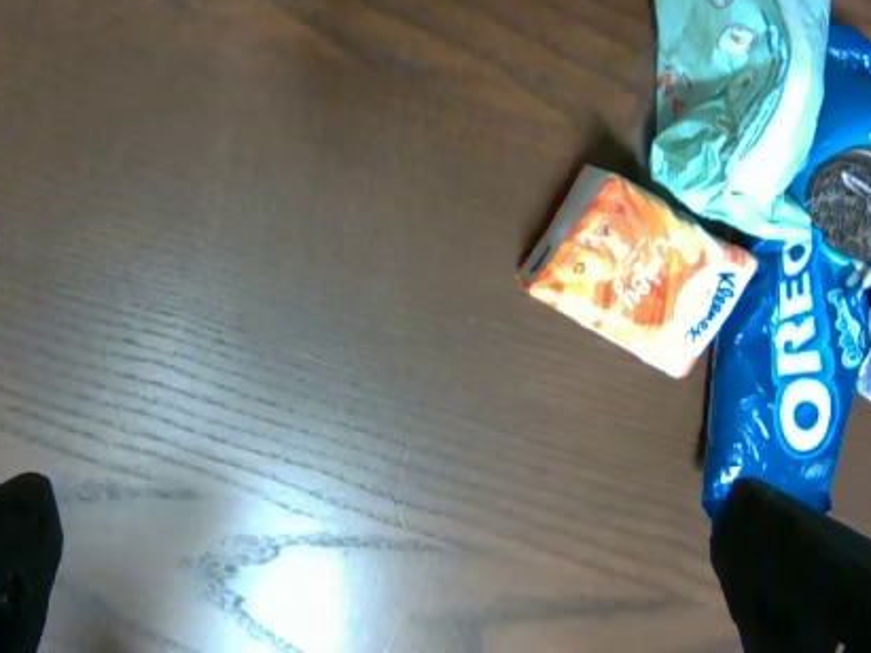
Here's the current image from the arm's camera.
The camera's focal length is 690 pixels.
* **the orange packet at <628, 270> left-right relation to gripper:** right
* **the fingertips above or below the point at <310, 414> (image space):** below
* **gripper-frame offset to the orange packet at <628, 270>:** right by 8.9 cm, then down by 3.6 cm, then forward by 15.3 cm
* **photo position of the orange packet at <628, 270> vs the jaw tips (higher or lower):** higher
